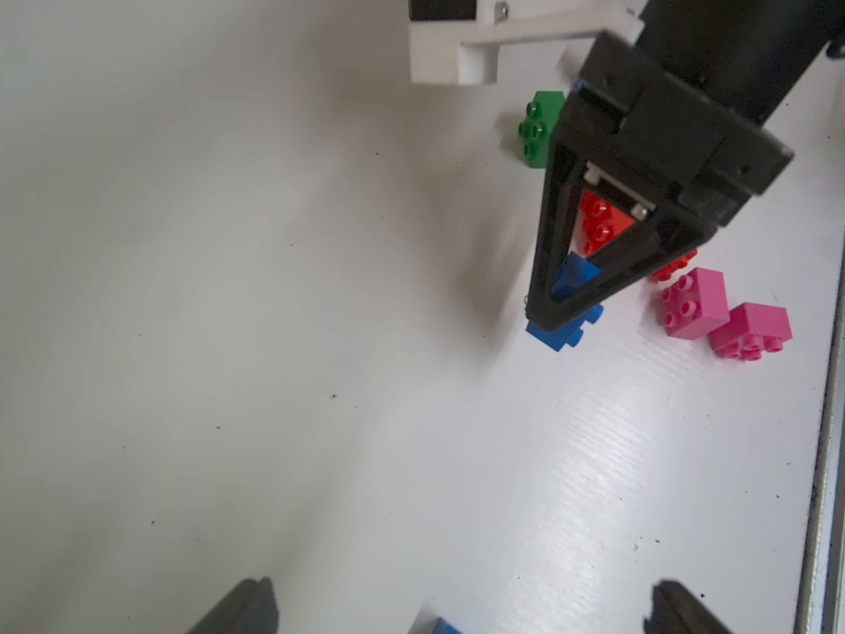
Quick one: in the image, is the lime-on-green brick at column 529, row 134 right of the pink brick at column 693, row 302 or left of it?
Left.
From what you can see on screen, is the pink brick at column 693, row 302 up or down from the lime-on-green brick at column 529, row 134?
Down.
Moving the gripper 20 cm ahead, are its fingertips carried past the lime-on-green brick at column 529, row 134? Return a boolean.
False
